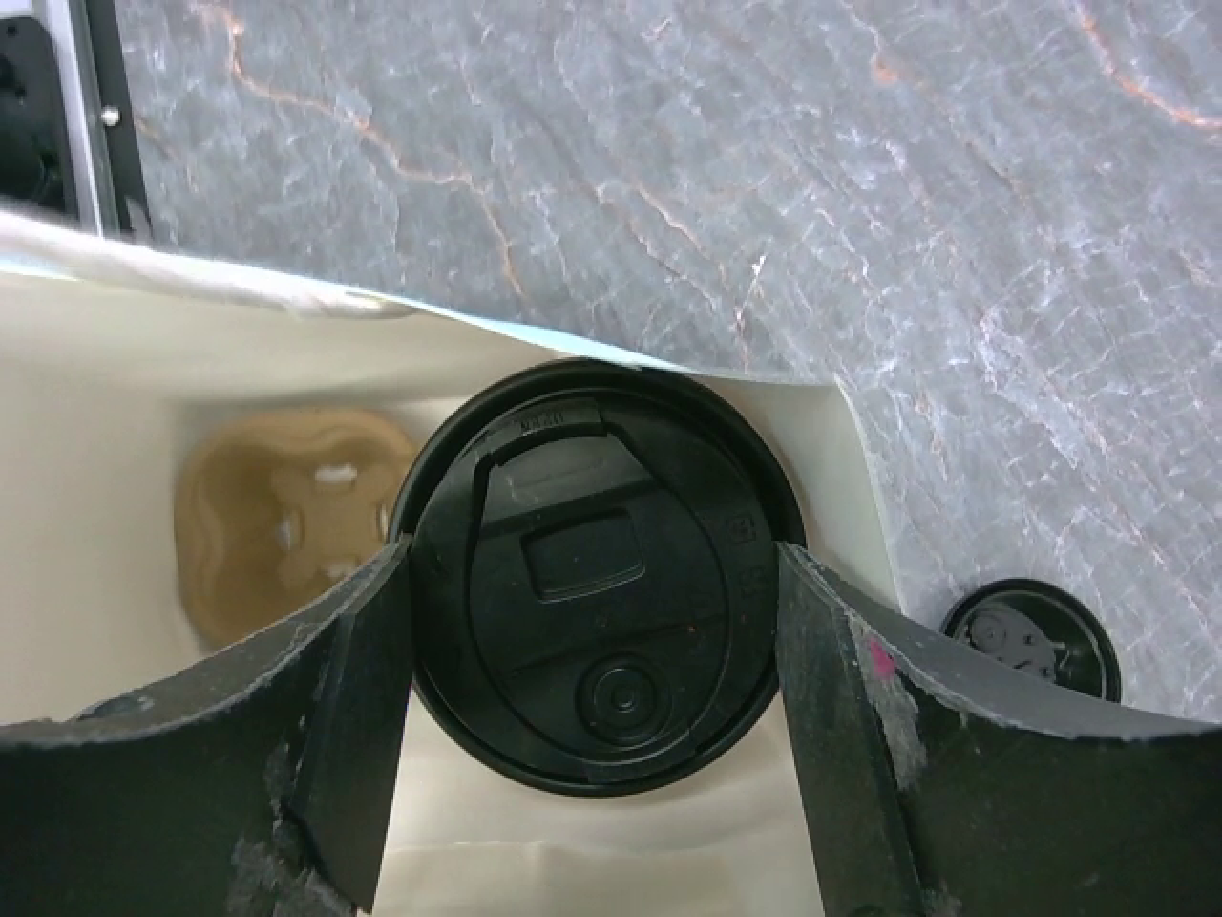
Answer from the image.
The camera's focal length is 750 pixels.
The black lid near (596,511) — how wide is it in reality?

7.0 cm

